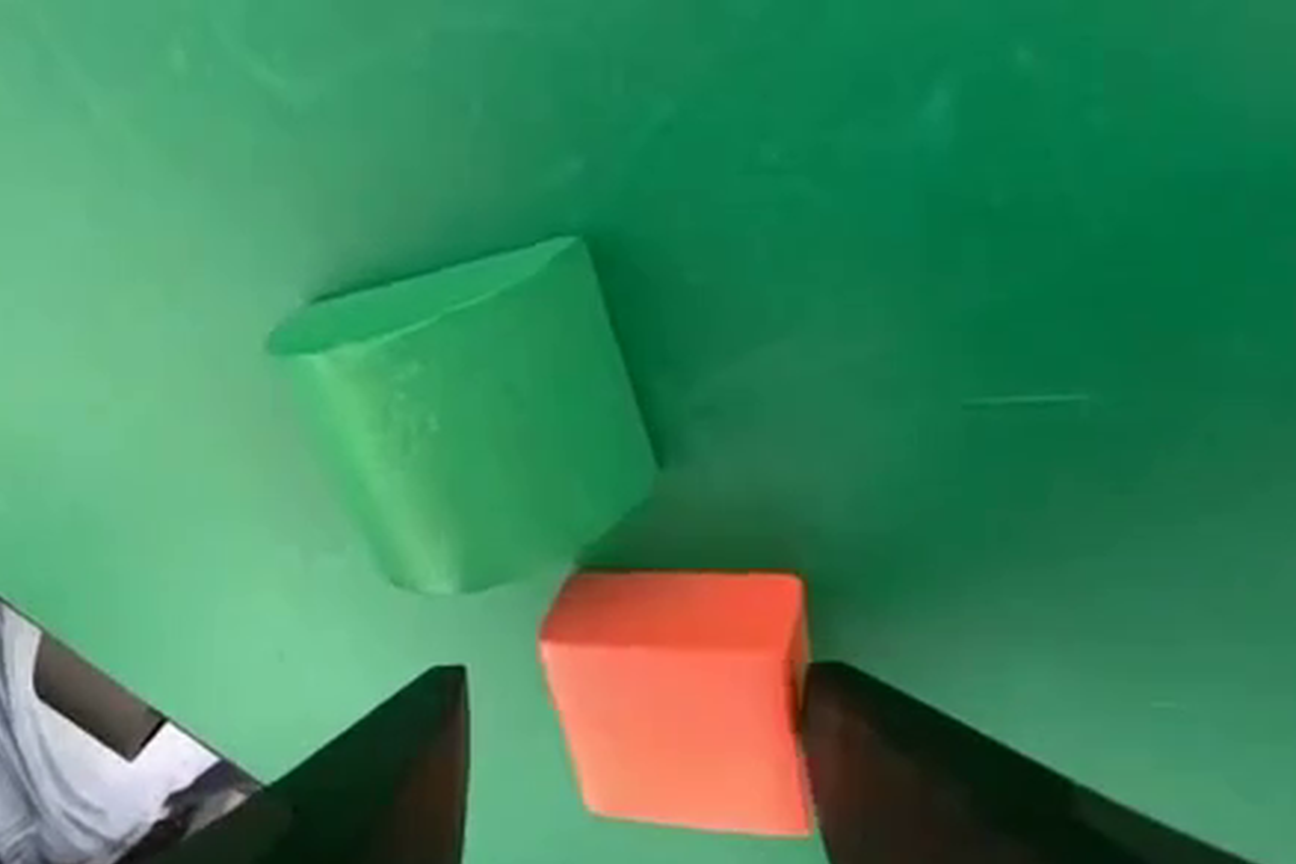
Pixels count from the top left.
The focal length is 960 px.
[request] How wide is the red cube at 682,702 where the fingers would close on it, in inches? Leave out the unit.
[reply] 1.1
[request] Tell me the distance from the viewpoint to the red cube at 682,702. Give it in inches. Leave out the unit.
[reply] 4.3
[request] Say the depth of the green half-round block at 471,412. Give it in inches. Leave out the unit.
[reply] 3.3
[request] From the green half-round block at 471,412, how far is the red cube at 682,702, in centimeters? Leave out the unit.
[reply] 4.4
